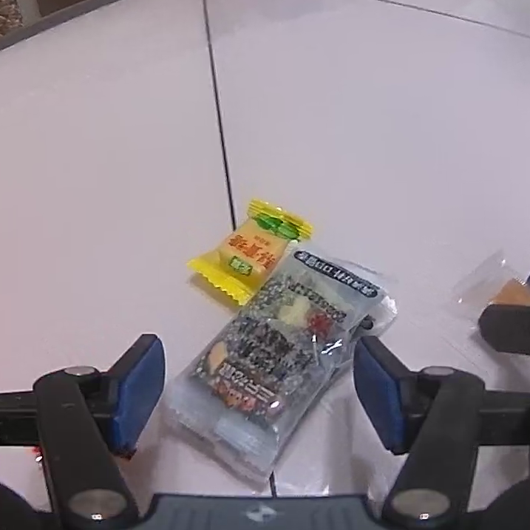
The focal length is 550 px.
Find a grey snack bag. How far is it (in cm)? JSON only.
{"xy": [275, 358], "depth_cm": 17.2}
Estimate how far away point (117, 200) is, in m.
0.252
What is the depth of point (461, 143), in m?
0.275
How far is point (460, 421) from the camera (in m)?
0.081
